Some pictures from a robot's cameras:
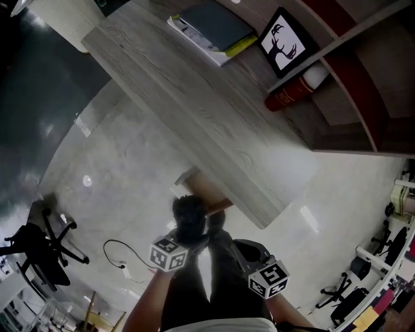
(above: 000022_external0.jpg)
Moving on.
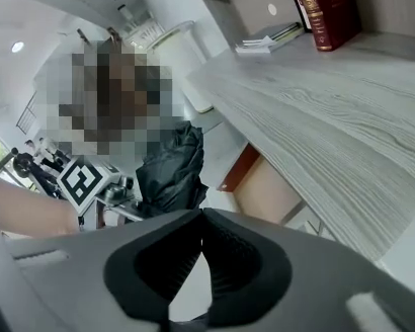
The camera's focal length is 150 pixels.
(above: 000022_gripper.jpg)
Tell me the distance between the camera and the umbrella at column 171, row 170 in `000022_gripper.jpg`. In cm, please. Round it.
21
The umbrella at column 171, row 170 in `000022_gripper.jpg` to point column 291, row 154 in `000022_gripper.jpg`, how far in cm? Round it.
15
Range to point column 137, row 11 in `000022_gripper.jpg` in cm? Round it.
259
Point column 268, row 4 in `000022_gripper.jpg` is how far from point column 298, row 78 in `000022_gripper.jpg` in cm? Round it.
50
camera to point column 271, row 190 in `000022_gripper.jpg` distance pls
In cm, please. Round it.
35
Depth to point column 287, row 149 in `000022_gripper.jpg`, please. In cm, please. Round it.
17
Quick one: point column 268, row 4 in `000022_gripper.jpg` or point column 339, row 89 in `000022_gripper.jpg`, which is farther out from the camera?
point column 268, row 4 in `000022_gripper.jpg`
